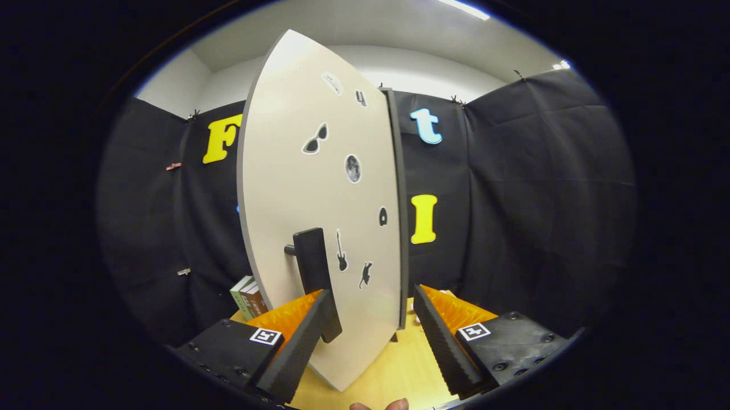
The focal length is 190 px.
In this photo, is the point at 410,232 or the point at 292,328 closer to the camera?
the point at 292,328

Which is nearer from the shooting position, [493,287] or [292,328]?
[292,328]

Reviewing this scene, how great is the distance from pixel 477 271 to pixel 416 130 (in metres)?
1.188

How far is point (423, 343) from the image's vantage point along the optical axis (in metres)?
0.488

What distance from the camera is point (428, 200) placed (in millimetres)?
1113

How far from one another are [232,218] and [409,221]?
977mm

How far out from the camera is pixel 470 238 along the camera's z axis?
1.170 m

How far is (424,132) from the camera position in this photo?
3.359 feet

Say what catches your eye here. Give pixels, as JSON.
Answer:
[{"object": "cabinet door", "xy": [296, 188]}]

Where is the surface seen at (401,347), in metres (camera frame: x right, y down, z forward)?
(0.113, 0.546, 0.486)

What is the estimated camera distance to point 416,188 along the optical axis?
1088mm

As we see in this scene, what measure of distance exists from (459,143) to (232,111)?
1.418 meters

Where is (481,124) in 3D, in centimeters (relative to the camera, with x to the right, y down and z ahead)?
(73.4, -65.9, 93.7)

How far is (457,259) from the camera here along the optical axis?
3.994 ft

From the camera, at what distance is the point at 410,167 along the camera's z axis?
1060mm

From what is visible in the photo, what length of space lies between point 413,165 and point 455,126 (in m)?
0.499

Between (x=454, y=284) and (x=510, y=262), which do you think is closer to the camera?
(x=510, y=262)

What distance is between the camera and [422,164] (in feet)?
3.508
